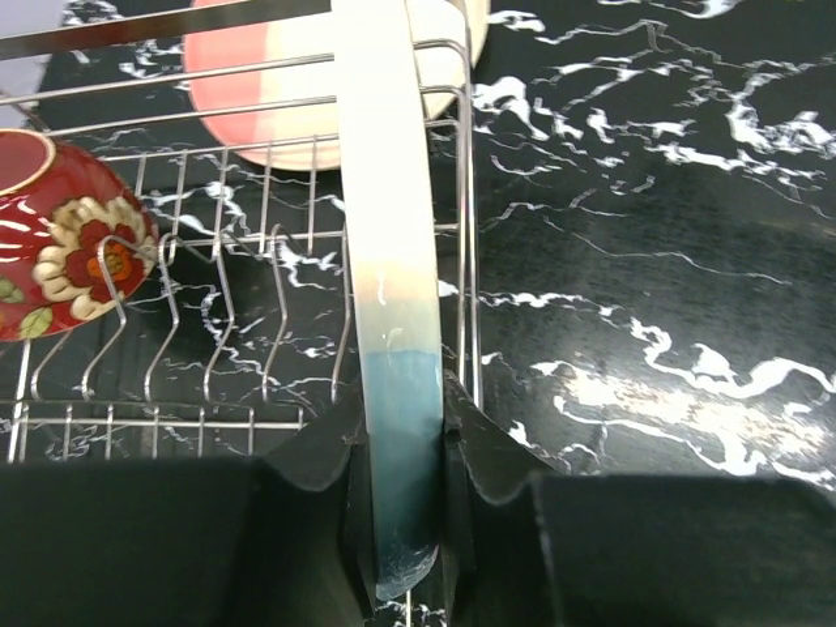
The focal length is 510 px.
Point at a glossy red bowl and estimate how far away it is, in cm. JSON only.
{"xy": [65, 203], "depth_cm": 23.6}
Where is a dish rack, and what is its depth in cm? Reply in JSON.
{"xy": [111, 388], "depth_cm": 33.3}
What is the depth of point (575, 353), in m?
0.281
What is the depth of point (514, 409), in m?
0.282
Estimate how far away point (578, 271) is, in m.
0.288
